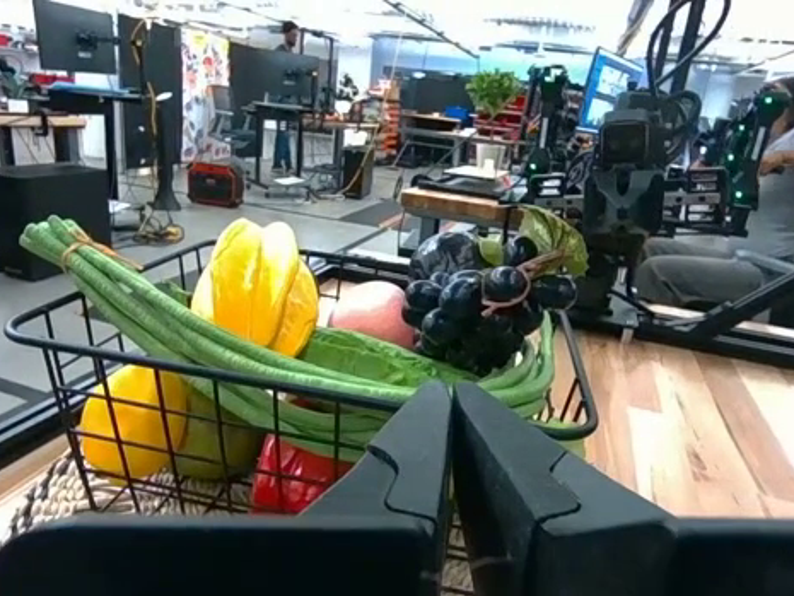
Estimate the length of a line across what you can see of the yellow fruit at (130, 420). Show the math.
Real size ≈ 6.2 cm
Opposite edges: (84, 410), (182, 432)
Size in pixels = √((182 - 84)² + (432 - 410)²) = 100 px
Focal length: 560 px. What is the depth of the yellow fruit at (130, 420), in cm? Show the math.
Depth = focal length × real size / size in pixels = 560 × 6.2 / 100 = 34.7 cm
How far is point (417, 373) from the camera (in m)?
0.29
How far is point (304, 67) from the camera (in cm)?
523.9
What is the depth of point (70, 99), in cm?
356.7
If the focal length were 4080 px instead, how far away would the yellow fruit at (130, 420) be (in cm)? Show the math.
Depth = focal length × real size / size in pixels = 4080 × 6.2 / 100 = 253.0 cm
